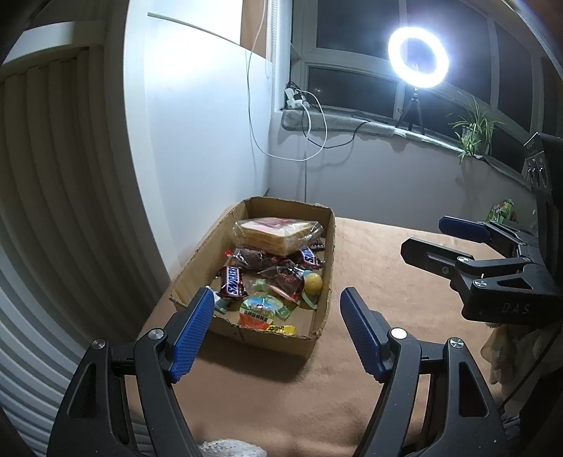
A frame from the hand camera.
As the crow flies, the tan cloth at <387, 274> to the box at <225, 225> is 11.0 in.
In this image, the depth of the tan cloth at <387, 274> is roughly 12.8 in.
Relative to the camera, the wrapped sandwich at <278, 234> sits at a depth of 11.5 in.
Going straight from the wrapped sandwich at <278, 234> to the yellow ball-shaped sweet at <313, 283> covers 3.2 in.
For the box at <225, 225> versus the spot at pixel <413, 254>, the deeper object is the box at <225, 225>.
The white cabinet at <197, 123> lies at roughly 12.1 in from the camera.
The depth of the yellow ball-shaped sweet at <313, 283> is 10.3 in.
